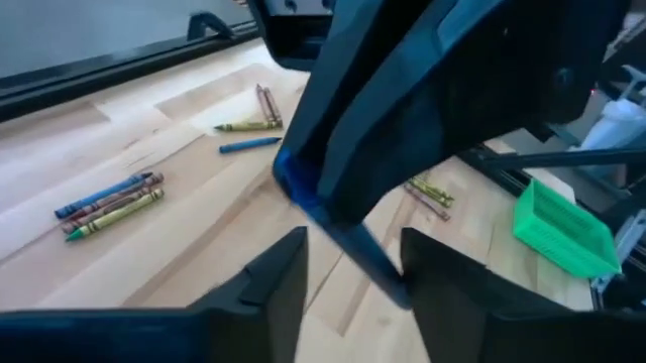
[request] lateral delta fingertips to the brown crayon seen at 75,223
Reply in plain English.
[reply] I need to move sideways to line up with the brown crayon seen at 75,223, and the move is 23.3 cm to the left.
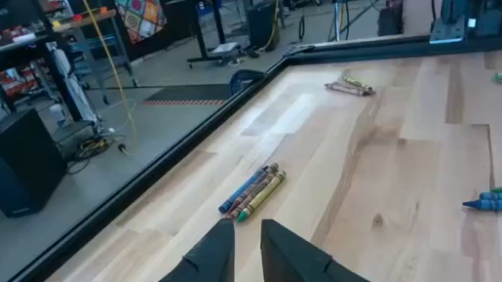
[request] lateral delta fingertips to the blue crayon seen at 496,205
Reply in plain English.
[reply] I need to move sideways to line up with the blue crayon seen at 496,205, and the move is 22.0 cm to the right.
